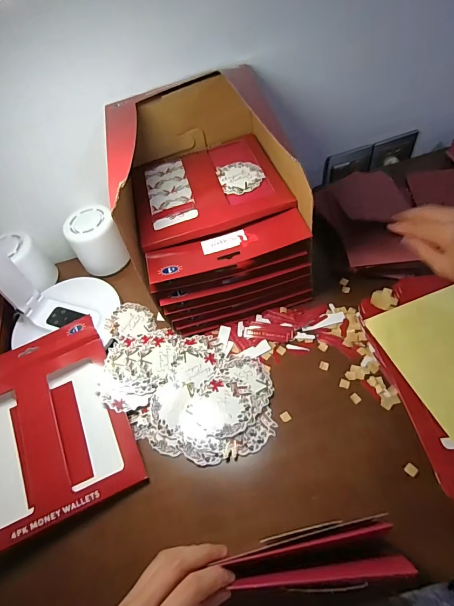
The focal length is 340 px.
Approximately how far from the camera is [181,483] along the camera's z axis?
0.381 metres

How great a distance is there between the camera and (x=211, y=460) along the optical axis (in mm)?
389

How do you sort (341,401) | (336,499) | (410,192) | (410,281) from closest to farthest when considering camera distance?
(336,499) < (341,401) < (410,281) < (410,192)

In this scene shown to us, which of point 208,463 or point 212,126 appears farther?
point 212,126

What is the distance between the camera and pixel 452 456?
0.348 metres

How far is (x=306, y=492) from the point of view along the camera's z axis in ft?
1.228

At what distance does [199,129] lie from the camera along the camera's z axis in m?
0.500

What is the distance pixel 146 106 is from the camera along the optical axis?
17.26 inches

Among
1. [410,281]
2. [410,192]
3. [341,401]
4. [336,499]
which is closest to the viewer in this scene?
[336,499]

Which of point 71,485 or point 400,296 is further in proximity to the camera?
point 400,296

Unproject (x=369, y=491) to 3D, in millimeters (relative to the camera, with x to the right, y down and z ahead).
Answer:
(143, 191, 368)

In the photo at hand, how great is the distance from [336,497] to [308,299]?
24.4 centimetres

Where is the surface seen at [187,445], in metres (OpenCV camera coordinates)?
(-0.048, 0.163, 0.397)

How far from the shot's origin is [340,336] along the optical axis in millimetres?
461

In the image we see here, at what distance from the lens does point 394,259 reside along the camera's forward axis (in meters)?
0.437

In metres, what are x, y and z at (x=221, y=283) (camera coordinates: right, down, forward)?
(-0.009, -0.026, 0.437)

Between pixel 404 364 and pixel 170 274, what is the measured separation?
0.929 ft

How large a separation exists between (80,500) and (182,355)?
194 mm

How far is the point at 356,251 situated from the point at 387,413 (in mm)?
203

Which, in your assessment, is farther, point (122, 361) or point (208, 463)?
point (122, 361)

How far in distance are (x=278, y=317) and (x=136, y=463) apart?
0.254 meters

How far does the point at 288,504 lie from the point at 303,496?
1.8 centimetres

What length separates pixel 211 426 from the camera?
15.79 inches
